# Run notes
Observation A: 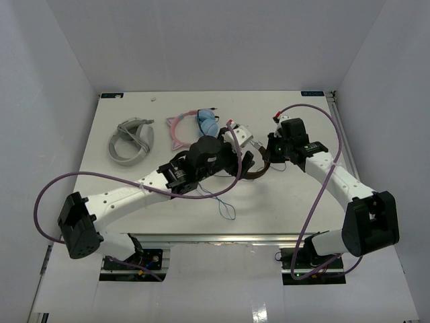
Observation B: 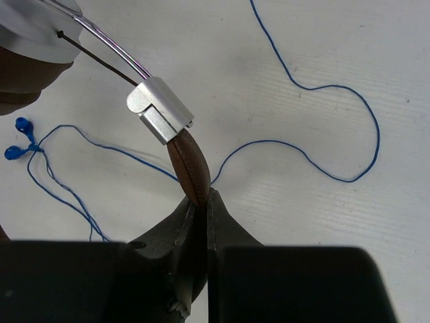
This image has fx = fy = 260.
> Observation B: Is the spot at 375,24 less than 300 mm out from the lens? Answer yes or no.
Yes
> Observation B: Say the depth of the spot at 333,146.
226 mm
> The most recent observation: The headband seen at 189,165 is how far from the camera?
117 mm
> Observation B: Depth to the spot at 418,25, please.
194 mm
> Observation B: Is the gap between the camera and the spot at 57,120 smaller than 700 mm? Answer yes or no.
Yes
